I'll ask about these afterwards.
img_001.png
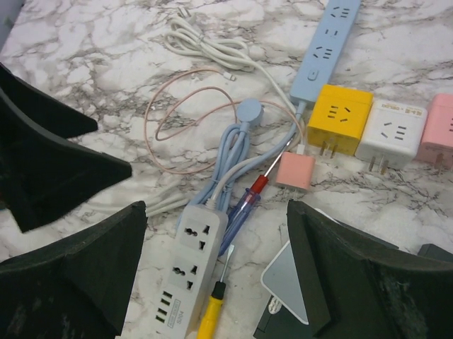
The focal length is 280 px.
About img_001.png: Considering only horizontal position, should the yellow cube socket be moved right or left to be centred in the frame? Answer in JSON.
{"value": "left"}

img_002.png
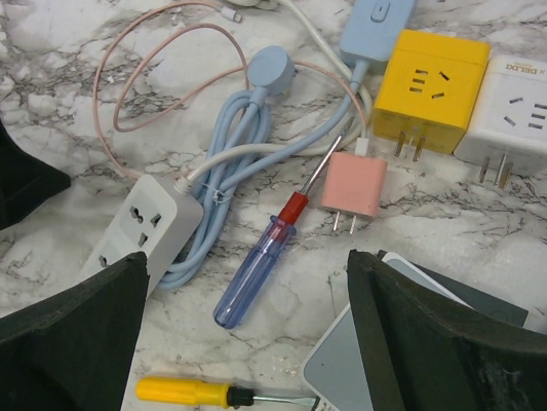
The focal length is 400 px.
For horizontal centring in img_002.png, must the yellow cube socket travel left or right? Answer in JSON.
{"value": "left"}

